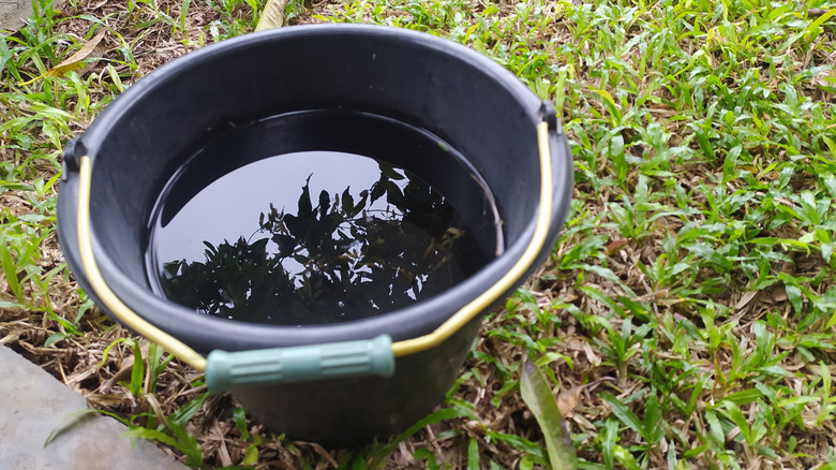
<question>Work out how far the green rubber handle grip is from the camera's viewpoint. Answer in a sentence.</question>
<answer>The green rubber handle grip sits 36.9 cm from the camera.</answer>
<question>From this vantage point, how far off is the yellow metal handle? Answer in a sentence.</question>
<answer>Seen from the camera, the yellow metal handle lies at a depth of 40.5 cm.</answer>
<question>Please report the distance between the lens and the point at (210, 329). Use a full sentence.</question>
<answer>The camera's distance to the point at (210, 329) comes out to 38.7 cm.</answer>
<question>What's the 3D distance the yellow metal handle at (508, 276) to the point at (473, 243)? Answer in a sentence.</question>
<answer>Measured point to point, the yellow metal handle at (508, 276) and the point at (473, 243) are 19.4 cm apart.</answer>
